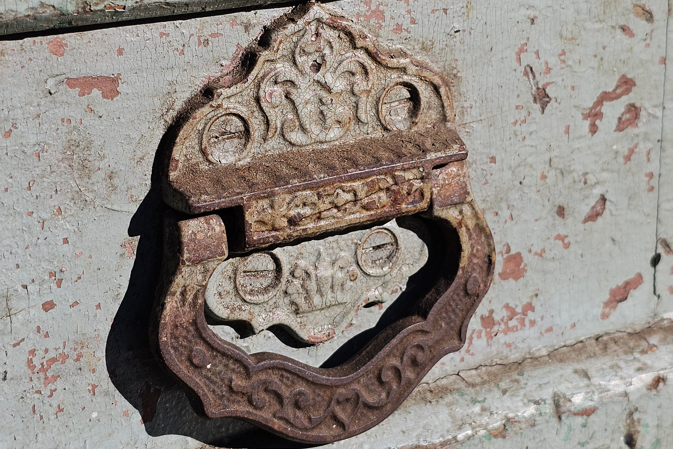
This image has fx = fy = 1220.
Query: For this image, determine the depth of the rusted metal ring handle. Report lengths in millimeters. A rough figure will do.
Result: 371 millimetres
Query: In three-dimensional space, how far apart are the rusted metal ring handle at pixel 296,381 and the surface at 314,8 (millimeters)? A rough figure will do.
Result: 112 millimetres
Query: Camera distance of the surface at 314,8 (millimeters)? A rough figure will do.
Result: 351 millimetres
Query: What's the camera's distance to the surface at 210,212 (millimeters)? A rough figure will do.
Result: 347 millimetres
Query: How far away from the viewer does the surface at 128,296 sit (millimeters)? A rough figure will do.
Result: 361 millimetres
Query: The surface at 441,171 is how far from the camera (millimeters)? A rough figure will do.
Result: 377 millimetres
